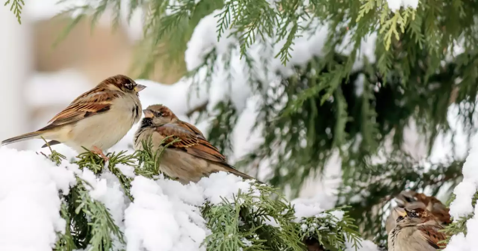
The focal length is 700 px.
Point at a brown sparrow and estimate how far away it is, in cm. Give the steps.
Pixel: (184, 150)
Edge pixels: (143, 119), (253, 178)
Apparent span = √((253 - 143)² + (178 - 119)²) = 125 px
Physical span ≈ 13.7 cm
Depth = focal length × physical span / apparent span = 700 × 13.7 / 125 = 76.7 cm
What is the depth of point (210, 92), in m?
0.88
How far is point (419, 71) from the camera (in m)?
0.85
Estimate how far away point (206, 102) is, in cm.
90.6
